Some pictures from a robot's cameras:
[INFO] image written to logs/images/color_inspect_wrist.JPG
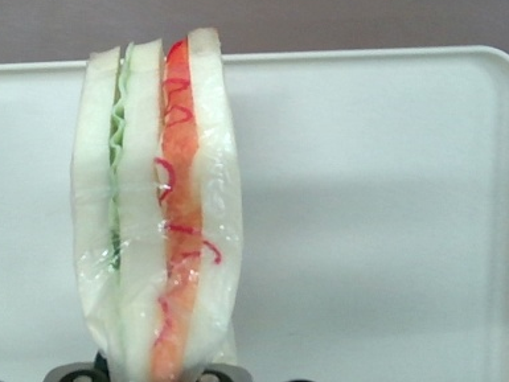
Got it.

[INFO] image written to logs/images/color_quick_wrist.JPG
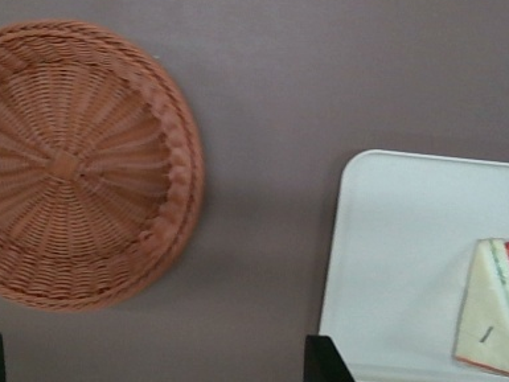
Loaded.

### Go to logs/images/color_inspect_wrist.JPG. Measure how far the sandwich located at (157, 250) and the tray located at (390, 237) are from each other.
Around 22.8 centimetres, point to point.

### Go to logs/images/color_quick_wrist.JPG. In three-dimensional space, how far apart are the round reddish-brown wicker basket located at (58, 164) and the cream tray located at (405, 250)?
That's roughly 38.5 centimetres.

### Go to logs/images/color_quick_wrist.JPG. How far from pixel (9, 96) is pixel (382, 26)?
I'd say 39.3 centimetres.

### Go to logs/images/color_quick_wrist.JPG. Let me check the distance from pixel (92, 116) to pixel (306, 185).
I'd say 23.9 centimetres.

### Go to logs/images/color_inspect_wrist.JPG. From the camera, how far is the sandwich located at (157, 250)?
Its depth is about 13.1 centimetres.

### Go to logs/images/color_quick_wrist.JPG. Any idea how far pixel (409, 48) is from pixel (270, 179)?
I'd say 19.6 centimetres.

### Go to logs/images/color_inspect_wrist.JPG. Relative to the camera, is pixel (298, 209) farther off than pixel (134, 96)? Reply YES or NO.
YES

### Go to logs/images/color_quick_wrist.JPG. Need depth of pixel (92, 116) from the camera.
About 51.7 centimetres from the camera.

